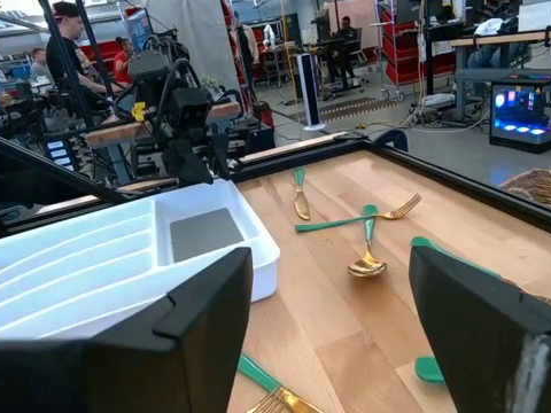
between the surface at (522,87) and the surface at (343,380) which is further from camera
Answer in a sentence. That would be the surface at (522,87).
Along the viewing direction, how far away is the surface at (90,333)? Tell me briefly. Estimated at 15.0 inches.
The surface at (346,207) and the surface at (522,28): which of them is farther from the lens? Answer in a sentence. The surface at (522,28) sits farther back.
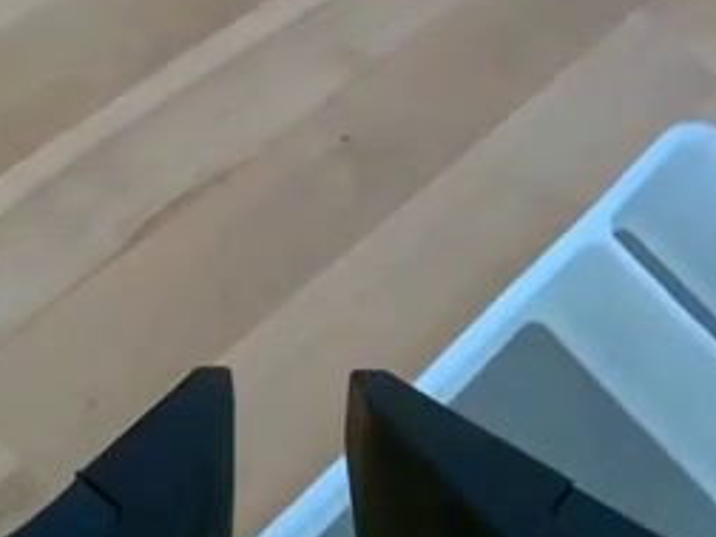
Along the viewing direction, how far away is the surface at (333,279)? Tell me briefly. Estimated at 12.7 inches.
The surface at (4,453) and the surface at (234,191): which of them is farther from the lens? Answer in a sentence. The surface at (234,191) sits farther back.
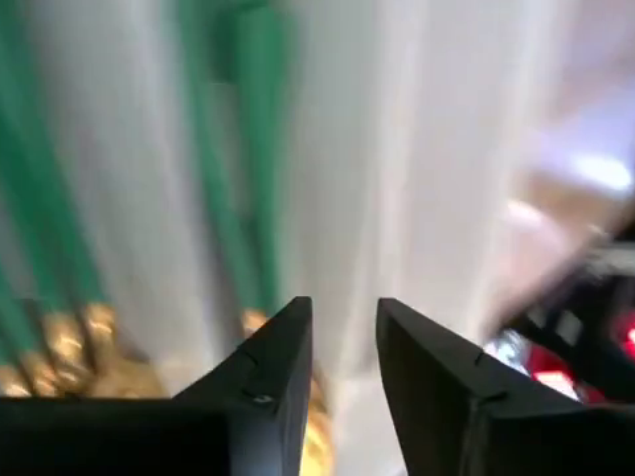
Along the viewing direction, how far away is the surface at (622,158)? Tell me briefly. Estimated at 15.3 inches.
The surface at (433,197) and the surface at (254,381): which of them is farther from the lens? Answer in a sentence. The surface at (433,197) sits farther back.
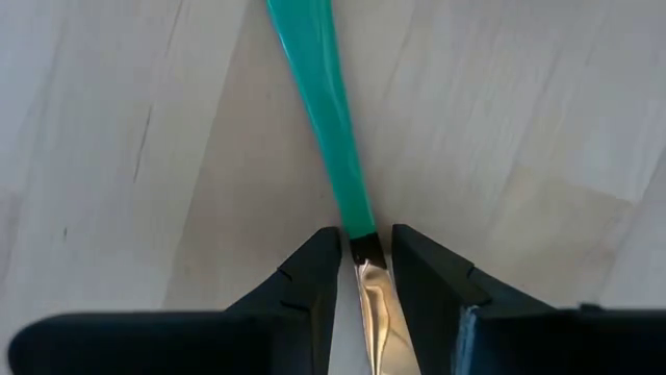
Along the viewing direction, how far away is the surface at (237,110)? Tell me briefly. Estimated at 3.3 inches.
